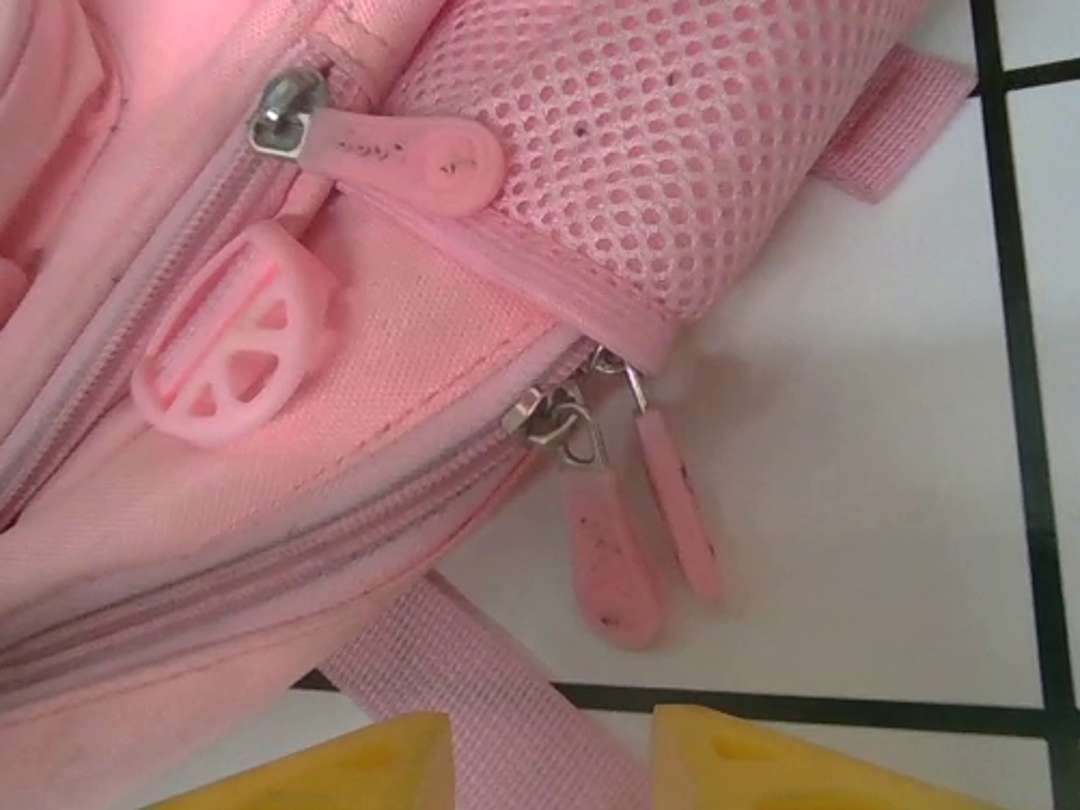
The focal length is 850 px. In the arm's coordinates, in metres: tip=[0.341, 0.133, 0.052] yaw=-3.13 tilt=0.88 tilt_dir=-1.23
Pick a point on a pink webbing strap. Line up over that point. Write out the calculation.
Pink webbing strap: at (492, 709)
Spot straight below the gripper: (649, 752)
Error right in the picture ≈ -0.025 m
Error up in the picture ≈ 0.006 m
Picture right, in the arm's axes = (cos(yaw), sin(yaw)) = (cos(-3.13), sin(-3.13)) = (-1.000, -0.012)
Picture up, in the arm's axes = (-sin(yaw), cos(yaw)) = (0.012, -1.000)
Move = error right * picture right + error up * picture up = -0.025 * (-1.000, -0.012) + 0.006 * (0.012, -1.000) = (0.025, -0.006) m
Target = tip + move = (0.341, 0.133) + (0.025, -0.006) = (0.366, 0.127) m
Length of the move = sqrt(0.025^2 + (-0.006)^2) = 0.026 m
Lined up to begin with (within 0.02 m)? 0.026 >= 0.02, so no
